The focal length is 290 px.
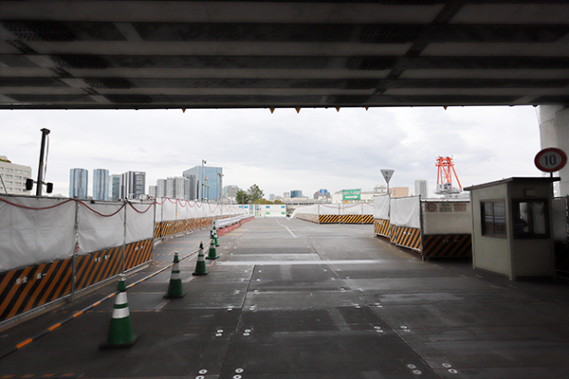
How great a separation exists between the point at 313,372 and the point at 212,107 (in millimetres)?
9716

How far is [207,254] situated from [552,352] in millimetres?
11530

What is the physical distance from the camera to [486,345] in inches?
176

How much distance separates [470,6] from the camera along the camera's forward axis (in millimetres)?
5602

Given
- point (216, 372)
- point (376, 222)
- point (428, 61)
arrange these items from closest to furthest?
point (216, 372) < point (428, 61) < point (376, 222)

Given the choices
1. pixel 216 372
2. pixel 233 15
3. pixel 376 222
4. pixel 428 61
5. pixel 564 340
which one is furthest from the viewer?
pixel 376 222

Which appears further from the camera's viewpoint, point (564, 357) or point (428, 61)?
point (428, 61)

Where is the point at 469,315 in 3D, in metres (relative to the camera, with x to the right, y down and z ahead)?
(3.59, 2.45, 5.67)

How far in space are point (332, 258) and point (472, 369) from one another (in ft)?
27.8

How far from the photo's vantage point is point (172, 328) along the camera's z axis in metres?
5.16

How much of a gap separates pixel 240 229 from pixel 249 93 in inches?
808

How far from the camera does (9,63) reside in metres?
7.69

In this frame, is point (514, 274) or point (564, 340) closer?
point (564, 340)

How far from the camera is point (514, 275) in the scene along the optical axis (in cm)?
831

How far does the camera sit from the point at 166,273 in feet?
31.0

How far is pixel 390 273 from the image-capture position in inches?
370

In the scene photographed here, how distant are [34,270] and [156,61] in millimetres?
5487

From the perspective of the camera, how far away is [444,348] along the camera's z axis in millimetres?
4387

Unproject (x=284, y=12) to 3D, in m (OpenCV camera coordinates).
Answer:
(-0.01, -3.49, 5.78)

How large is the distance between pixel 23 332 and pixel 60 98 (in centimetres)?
838

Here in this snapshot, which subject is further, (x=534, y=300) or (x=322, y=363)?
(x=534, y=300)

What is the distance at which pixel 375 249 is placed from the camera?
1434 centimetres

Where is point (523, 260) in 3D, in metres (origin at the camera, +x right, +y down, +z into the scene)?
(6.81, 2.02, 8.36)
